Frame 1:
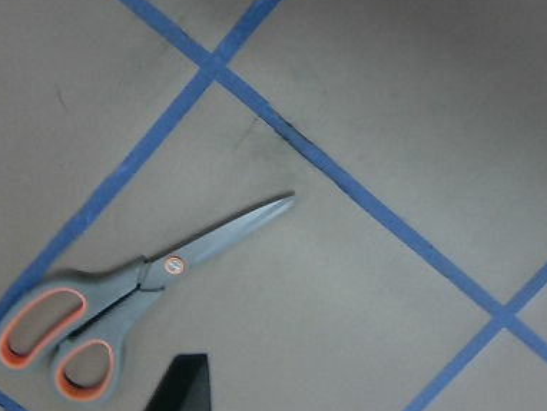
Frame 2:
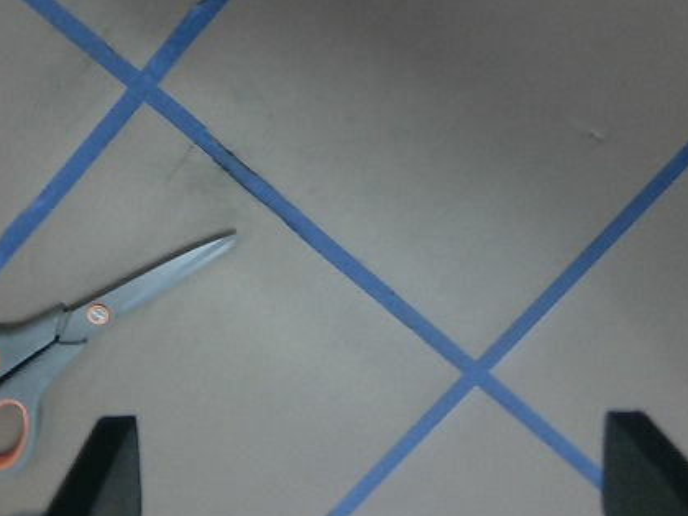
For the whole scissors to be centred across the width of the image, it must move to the right.
